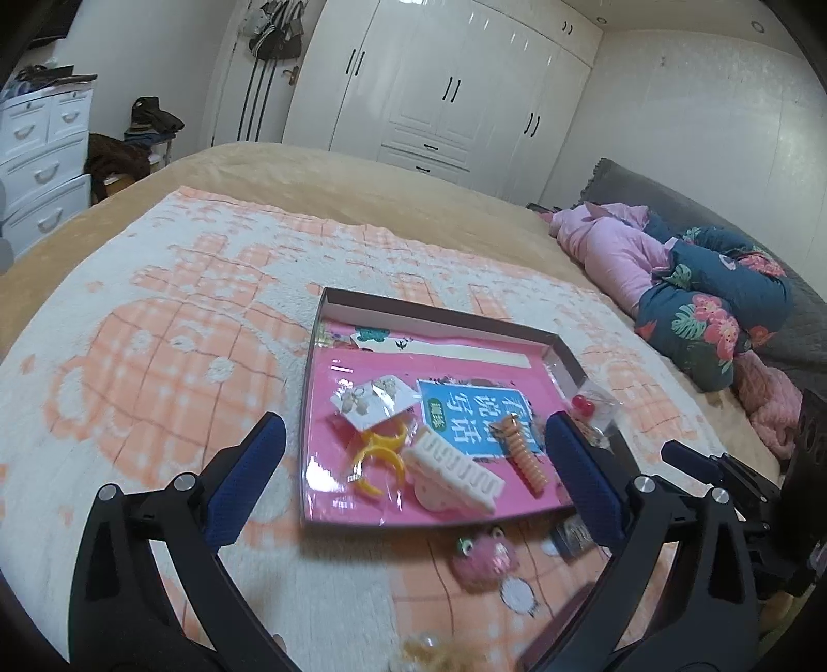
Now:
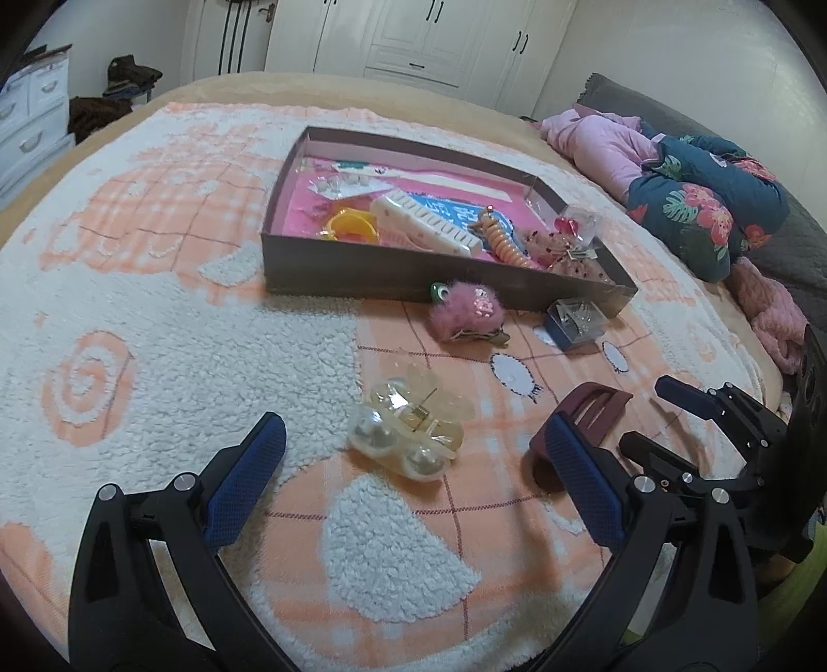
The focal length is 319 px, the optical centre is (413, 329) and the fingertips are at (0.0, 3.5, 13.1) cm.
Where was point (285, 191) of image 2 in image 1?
[309, 403]
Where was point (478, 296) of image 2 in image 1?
[498, 554]
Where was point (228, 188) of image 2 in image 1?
[242, 374]
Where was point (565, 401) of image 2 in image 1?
[559, 614]
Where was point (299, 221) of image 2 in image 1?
[323, 442]
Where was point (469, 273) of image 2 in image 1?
[491, 524]
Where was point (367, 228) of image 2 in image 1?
[394, 458]
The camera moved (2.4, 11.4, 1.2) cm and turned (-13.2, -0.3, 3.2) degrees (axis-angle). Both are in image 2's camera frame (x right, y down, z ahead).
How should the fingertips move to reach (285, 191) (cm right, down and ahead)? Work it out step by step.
Match in image 1: (309, 403)
Lens distortion: too large to triangulate
Estimated depth ≈ 21.2 cm
Right of the camera ≈ -9.7 cm
Down from the camera ≈ -10.5 cm
Offset = (right, down, depth) − fingertips = (-9.7, -10.5, 21.2) − (0.0, 3.5, 13.1) = (-9.7, -14.0, 8.1) cm
Is that point where the fingertips would close? no
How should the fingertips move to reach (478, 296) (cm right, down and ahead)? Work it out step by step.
Match in image 1: (498, 554)
Lens distortion: too large to triangulate
Estimated depth ≈ 16.9 cm
Right of the camera = (x − centre x) × depth ÷ focal length = (478 − 413) × 16.9 ÷ 319 = 3.4 cm
Down from the camera = (y − centre y) × depth ÷ focal length = (296 − 329) × 16.9 ÷ 319 = -1.7 cm
Offset = (right, down, depth) − fingertips = (3.4, -1.7, 16.9) − (0.0, 3.5, 13.1) = (3.4, -5.2, 3.8) cm
Is that point where the fingertips would close? no
